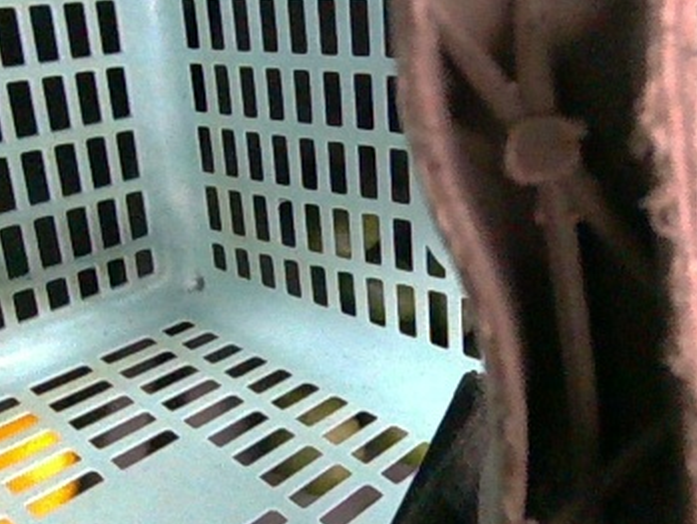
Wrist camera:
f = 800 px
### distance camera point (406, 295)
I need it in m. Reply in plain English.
Point (406, 295) appears at a camera distance of 0.294 metres.

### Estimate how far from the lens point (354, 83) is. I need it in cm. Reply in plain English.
The camera sees point (354, 83) at a depth of 27.1 centimetres.

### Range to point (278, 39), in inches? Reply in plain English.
Measured from the camera, point (278, 39) is 11.4 inches away.

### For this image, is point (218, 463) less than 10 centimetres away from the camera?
No

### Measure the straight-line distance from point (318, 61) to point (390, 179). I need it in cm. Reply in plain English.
Going straight from point (318, 61) to point (390, 179) covers 4.8 centimetres.

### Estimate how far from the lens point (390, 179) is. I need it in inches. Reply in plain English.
Point (390, 179) has a depth from the camera of 10.9 inches.

